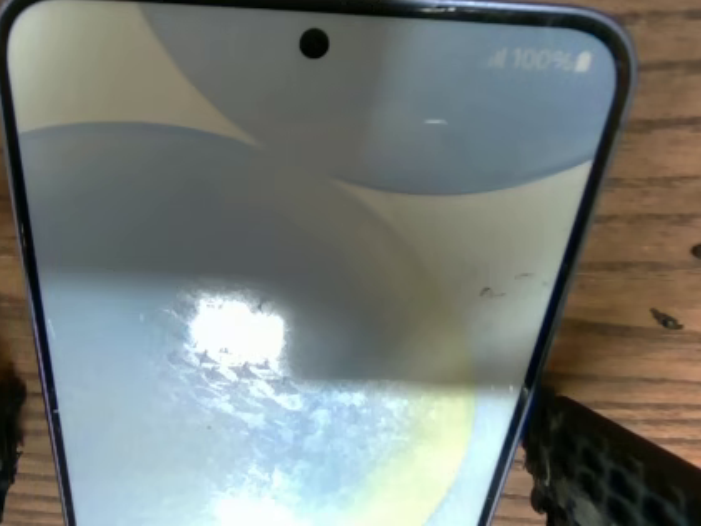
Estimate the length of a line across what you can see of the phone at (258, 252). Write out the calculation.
Real span ≈ 7.5 cm
Endpoints: (22, 252), (576, 252)
Span in the image = 576 - 22 = 554 px
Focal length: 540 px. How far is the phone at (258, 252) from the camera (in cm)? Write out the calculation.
Distance from the camera = focal length × real span / span in the image = 540 × 7.5 / 554 = 7.3 cm
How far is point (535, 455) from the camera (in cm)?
9.5
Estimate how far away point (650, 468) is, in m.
0.07
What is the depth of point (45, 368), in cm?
8.4
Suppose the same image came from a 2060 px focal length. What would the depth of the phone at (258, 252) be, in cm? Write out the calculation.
Distance from the camera = focal length × real span / span in the image = 2060 × 7.5 / 554 = 27.9 cm
